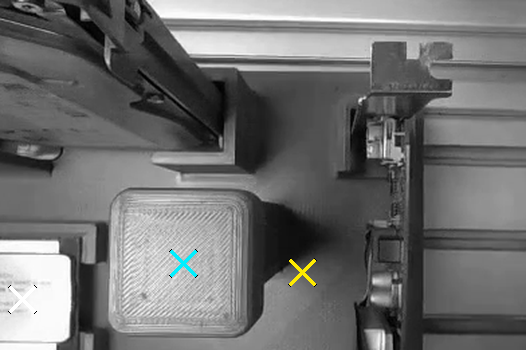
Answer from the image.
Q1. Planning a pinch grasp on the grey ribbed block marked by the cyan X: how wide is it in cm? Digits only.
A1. 2.9

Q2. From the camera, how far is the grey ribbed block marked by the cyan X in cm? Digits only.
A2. 9.8

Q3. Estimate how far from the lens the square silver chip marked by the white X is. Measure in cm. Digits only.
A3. 21.9

